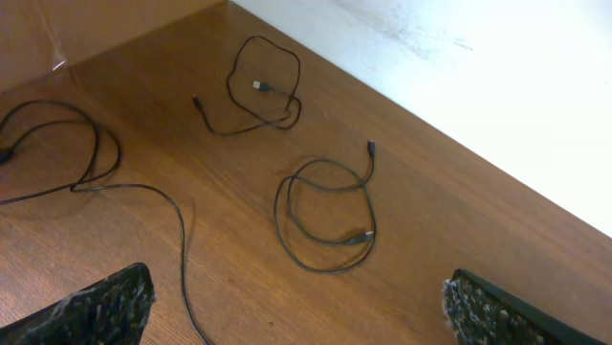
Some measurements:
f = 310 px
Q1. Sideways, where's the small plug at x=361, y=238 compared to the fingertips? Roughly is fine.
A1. 8 centimeters to the right

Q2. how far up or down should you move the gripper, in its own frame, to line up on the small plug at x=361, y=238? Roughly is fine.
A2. 22 centimeters down

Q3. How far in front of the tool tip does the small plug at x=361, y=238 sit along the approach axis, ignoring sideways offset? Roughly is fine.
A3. About 31 centimeters

